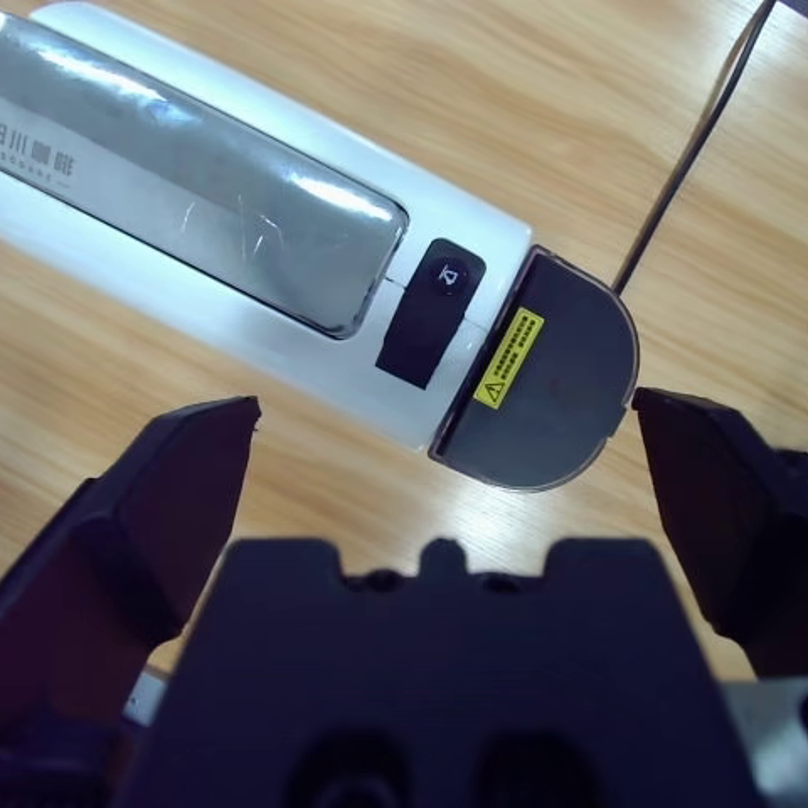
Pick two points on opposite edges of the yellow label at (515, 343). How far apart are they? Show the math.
True size ≈ 4.5 cm
Endpoints: (485, 403), (532, 312)
Size in the image = √((532 - 485)² + (403 - 312)²) = 102 px
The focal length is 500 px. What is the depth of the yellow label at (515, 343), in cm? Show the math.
Distance = focal length × true size / size in the image = 500 × 4.5 / 102 = 22.1 cm
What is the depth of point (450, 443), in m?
0.222
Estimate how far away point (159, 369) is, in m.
0.382
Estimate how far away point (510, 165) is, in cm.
37.6
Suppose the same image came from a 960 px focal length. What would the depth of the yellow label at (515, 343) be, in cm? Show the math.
Distance = focal length × true size / size in the image = 960 × 4.5 / 102 = 42.4 cm
